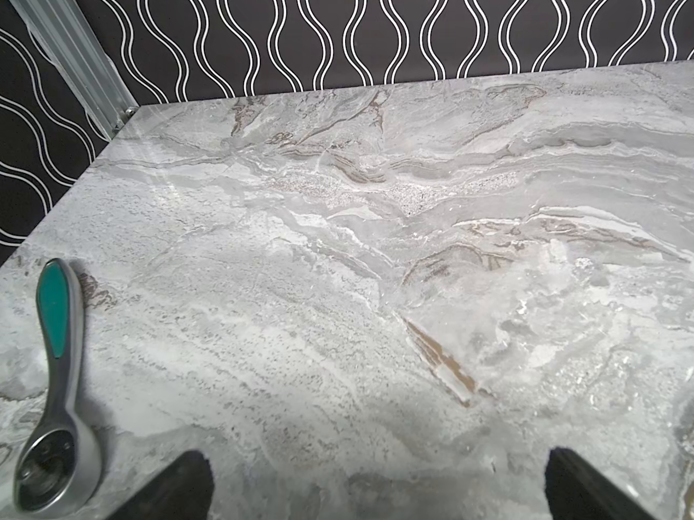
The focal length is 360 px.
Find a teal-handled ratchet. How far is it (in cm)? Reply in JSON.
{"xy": [57, 476], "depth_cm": 14.2}
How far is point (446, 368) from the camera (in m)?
0.167
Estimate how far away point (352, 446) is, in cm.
14.9
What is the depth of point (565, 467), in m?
0.087
